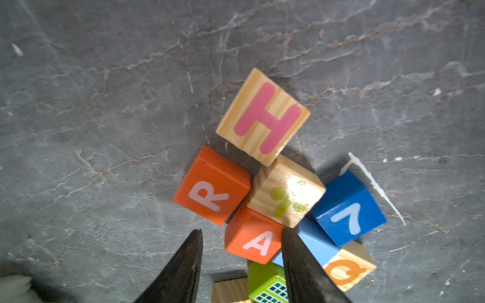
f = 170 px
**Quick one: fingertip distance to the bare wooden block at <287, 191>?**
About 38 mm from the bare wooden block at <287, 191>.

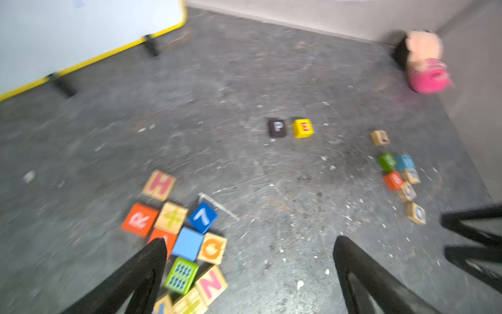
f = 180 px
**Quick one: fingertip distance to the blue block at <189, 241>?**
About 163 mm from the blue block at <189, 241>.

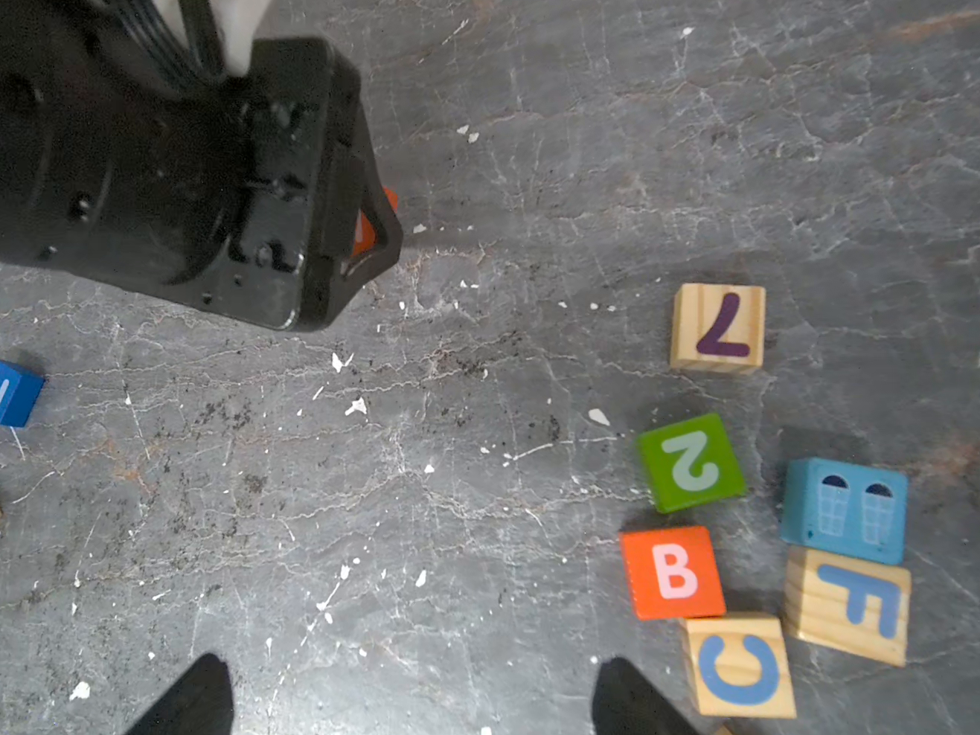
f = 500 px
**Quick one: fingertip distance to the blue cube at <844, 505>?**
About 165 mm from the blue cube at <844, 505>.

